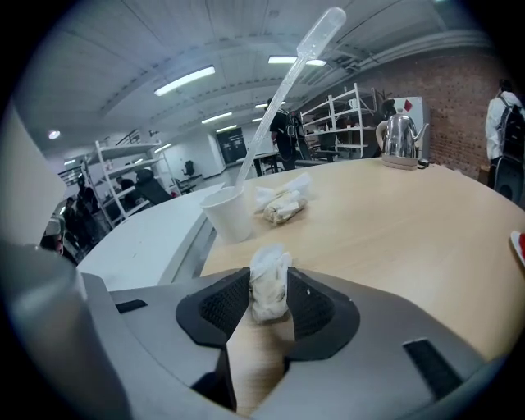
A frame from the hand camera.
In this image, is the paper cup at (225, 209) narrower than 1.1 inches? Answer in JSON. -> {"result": false}
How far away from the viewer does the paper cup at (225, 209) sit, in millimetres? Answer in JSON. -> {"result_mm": 157}
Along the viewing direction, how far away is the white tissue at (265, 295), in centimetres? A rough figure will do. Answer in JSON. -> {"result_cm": 10}
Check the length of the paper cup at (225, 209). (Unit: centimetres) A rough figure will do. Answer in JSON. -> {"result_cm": 9}
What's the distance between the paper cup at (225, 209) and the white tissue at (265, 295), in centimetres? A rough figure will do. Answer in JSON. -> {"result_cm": 11}
